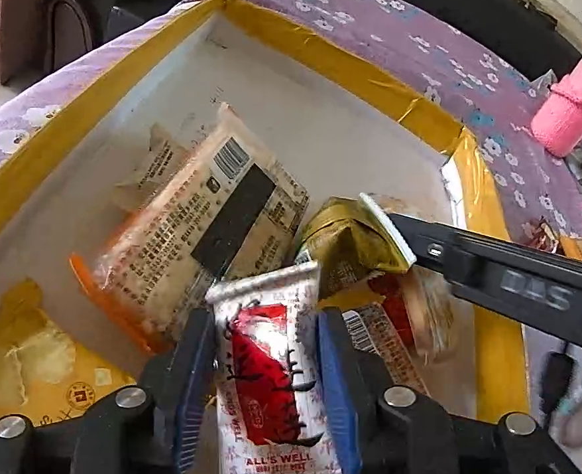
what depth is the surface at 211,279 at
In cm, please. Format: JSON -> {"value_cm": 14.1}
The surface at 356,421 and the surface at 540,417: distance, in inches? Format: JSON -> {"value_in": 8.4}
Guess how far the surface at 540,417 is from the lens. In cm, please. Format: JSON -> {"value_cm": 20.5}
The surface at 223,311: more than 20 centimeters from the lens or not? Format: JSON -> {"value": false}
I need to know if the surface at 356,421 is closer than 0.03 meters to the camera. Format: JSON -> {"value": false}
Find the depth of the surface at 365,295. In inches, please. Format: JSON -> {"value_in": 7.0}
